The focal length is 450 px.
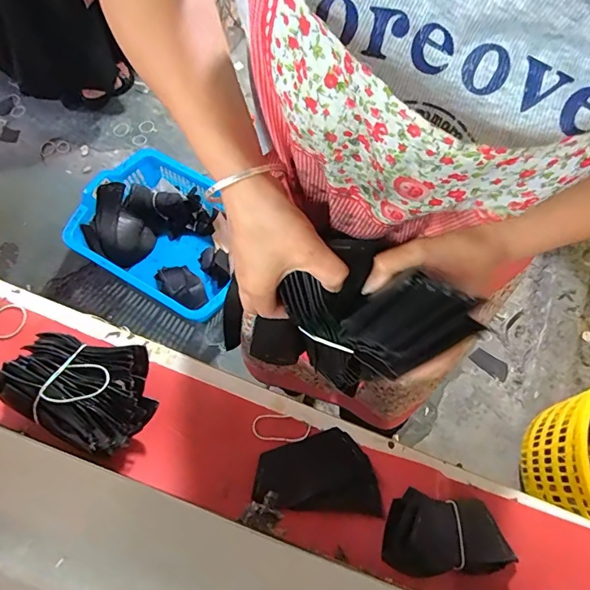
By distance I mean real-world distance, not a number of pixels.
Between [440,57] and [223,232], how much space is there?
1.281 m

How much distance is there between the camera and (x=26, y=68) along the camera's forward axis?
54.94 inches

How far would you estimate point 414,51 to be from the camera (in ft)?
0.671

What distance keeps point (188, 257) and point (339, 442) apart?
1.050m

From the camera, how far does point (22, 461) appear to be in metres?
0.333

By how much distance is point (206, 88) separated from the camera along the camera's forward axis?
0.309 meters

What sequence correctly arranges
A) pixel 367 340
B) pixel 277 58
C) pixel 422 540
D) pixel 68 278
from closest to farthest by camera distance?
pixel 277 58 < pixel 367 340 < pixel 422 540 < pixel 68 278

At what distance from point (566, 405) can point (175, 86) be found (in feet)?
3.800

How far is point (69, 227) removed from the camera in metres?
1.294

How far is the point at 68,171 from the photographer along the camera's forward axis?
1.586 metres

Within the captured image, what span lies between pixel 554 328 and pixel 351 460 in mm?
1116

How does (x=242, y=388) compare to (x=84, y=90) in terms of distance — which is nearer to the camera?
(x=242, y=388)

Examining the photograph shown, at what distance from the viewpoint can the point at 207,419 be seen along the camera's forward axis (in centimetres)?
52.4

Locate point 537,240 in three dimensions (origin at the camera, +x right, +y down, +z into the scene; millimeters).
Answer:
(185, -42, 345)

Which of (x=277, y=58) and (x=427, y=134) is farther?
(x=277, y=58)

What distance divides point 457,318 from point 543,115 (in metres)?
0.120

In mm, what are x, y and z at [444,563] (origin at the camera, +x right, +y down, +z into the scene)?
(147, 263, 442)

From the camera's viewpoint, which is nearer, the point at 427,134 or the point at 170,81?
the point at 427,134

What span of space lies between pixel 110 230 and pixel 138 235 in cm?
9.0

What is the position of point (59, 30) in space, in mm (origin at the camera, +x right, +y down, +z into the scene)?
(-749, -842, 1439)

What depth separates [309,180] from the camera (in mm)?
314

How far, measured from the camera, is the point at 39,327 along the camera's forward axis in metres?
0.562

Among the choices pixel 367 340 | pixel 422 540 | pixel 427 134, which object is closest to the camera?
pixel 427 134
